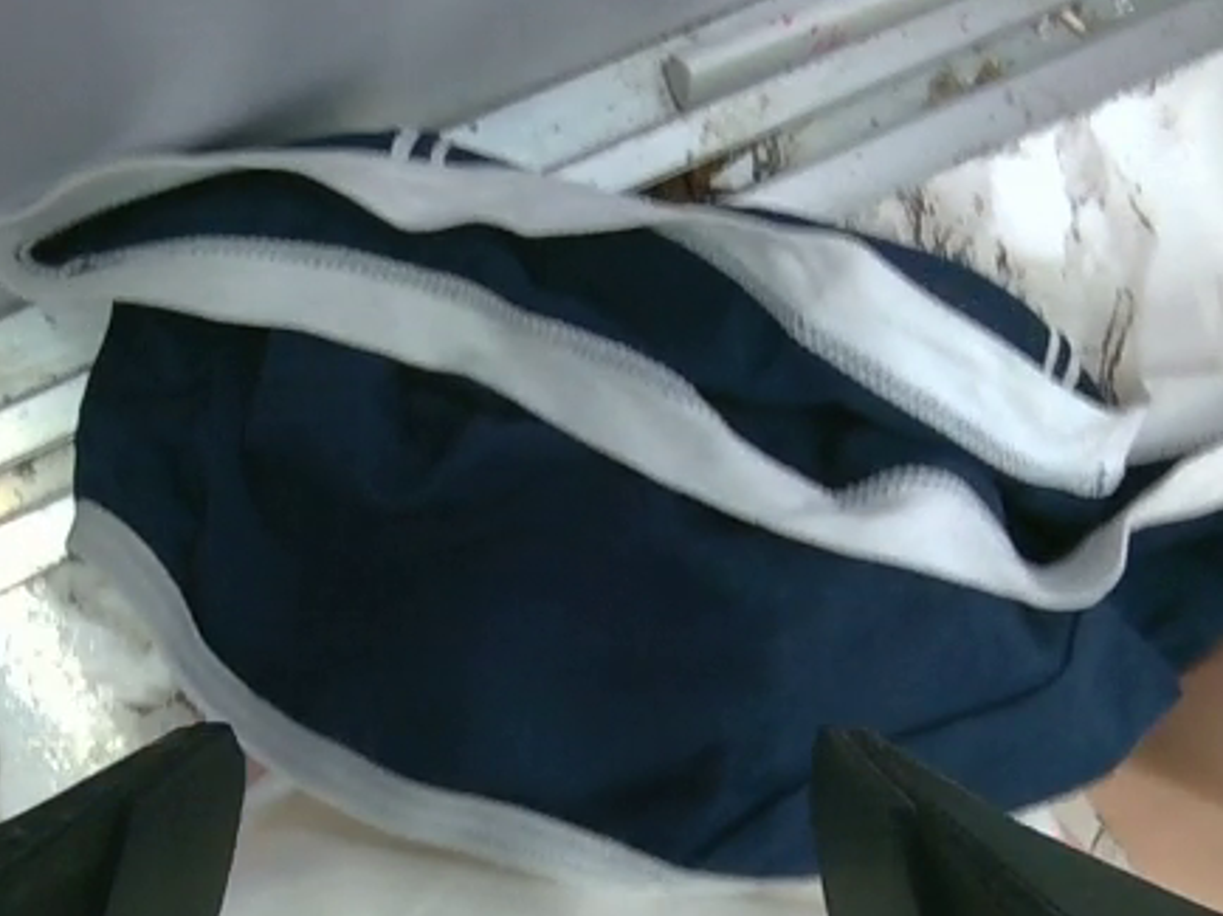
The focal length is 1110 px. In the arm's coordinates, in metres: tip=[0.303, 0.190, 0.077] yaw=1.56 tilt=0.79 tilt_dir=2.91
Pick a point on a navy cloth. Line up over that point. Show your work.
Navy cloth: pixel (460, 593)
Spot straight below the gripper: (496, 720)
Offset right in the picture ≈ -0.004 m
Offset up in the picture ≈ 0.019 m
Picture right, in the arm's axes = (cos(yaw), sin(yaw)) = (cos(1.56), sin(1.56)) = (0.011, 1.000)
Picture up, in the arm's axes = (-sin(yaw), cos(yaw)) = (-1.000, 0.011)
Move = offset right * picture right + offset up * picture up = -0.004 * (0.011, 1.000) + 0.019 * (-1.000, 0.011) = (-0.019, -0.004) m
Target = tip + move = (0.303, 0.190) + (-0.019, -0.004) = (0.284, 0.186) m
Length of the move = sqrt((-0.019)^2 + (-0.004)^2) = 0.019 m
Lined up before moving (within 0.02 m)? 0.019 < 0.02, so yes
